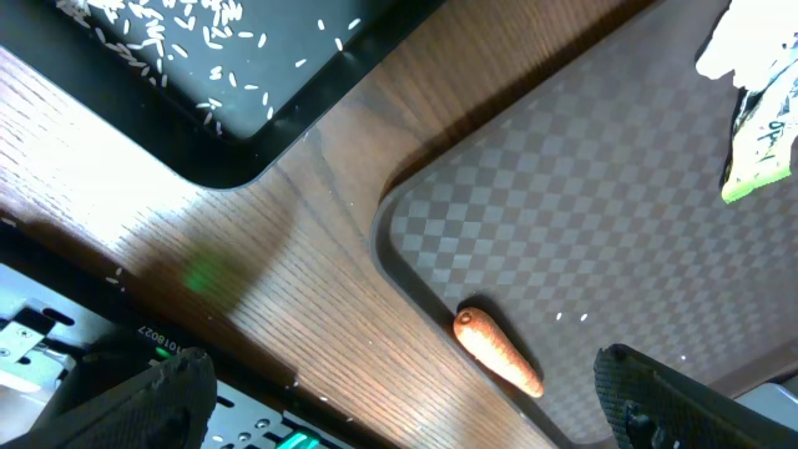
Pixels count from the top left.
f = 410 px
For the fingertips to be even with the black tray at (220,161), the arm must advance 12.1 cm.
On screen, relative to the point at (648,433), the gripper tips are higher.
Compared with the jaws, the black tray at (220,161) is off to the left.
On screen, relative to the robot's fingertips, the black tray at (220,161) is higher.
